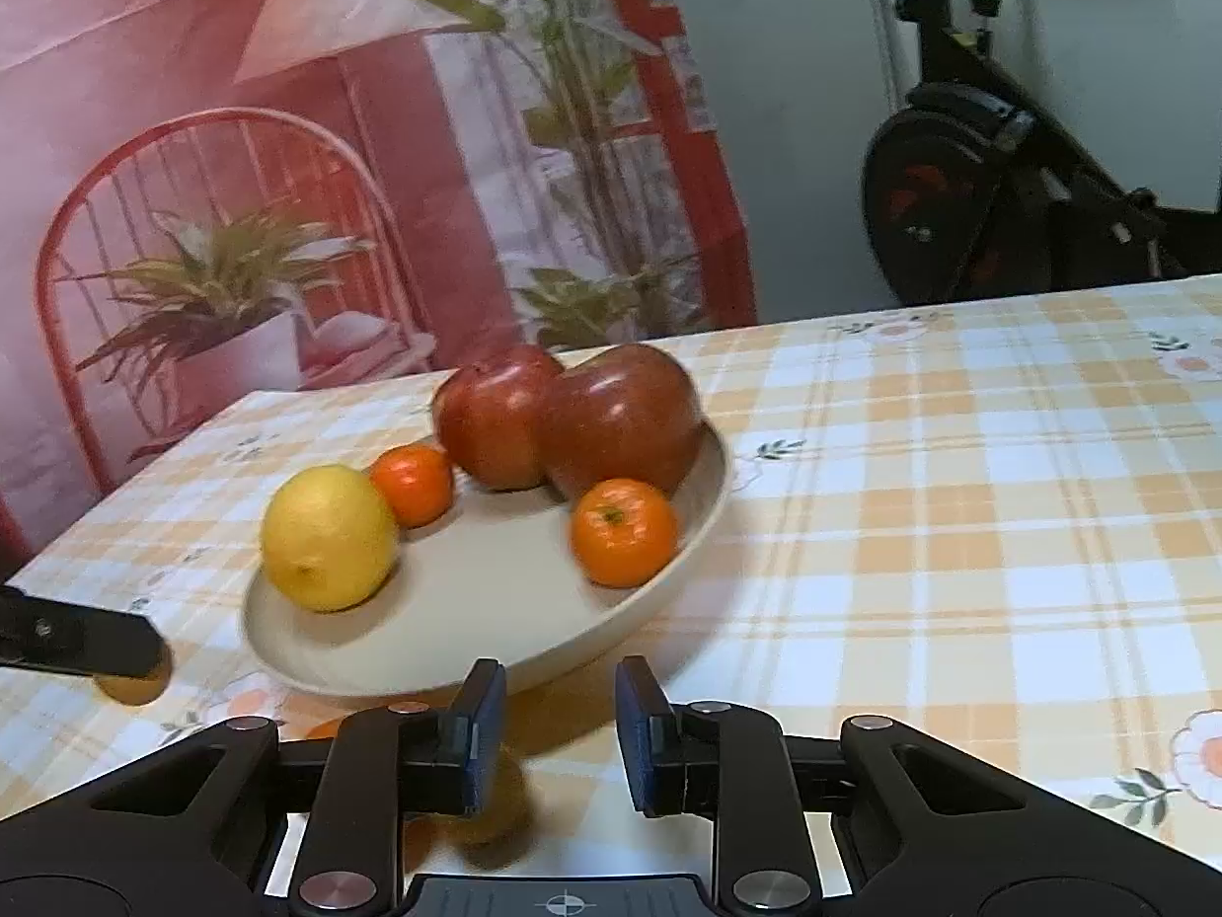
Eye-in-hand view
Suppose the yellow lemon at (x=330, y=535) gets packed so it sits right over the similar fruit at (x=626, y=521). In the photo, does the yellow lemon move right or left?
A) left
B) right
B) right
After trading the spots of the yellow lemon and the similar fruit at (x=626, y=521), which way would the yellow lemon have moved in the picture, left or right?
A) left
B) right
B) right
